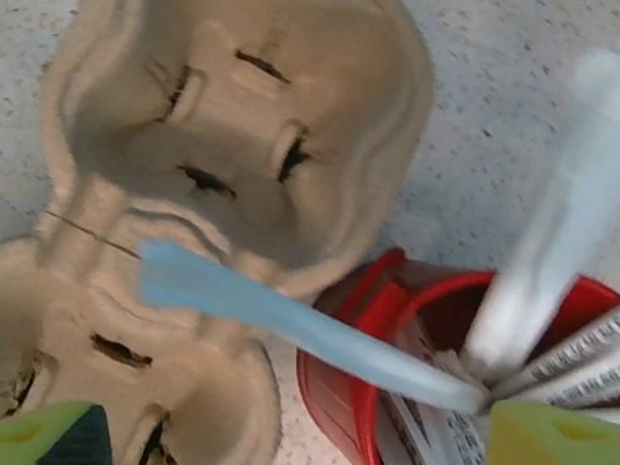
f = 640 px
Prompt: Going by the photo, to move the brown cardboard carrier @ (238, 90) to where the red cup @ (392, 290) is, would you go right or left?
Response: right

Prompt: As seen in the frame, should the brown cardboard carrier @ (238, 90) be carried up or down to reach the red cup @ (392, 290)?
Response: down

